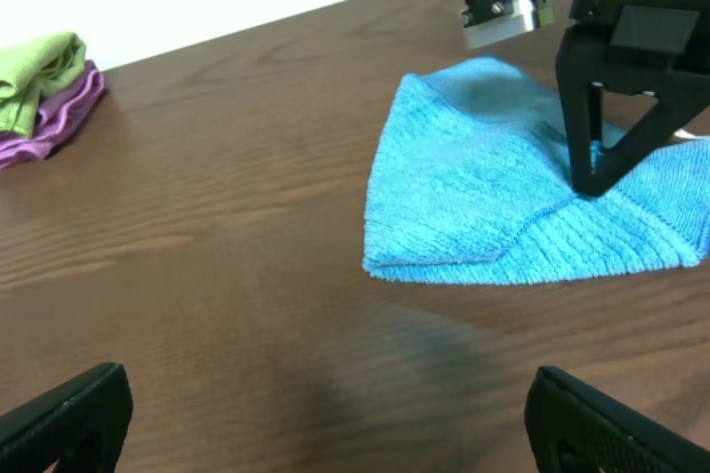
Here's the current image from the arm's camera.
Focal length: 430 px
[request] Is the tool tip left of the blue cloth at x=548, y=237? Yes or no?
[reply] yes
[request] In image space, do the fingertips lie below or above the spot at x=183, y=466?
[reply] above
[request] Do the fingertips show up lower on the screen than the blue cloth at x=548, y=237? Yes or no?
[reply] yes
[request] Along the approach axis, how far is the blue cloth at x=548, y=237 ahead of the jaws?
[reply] approximately 6 in
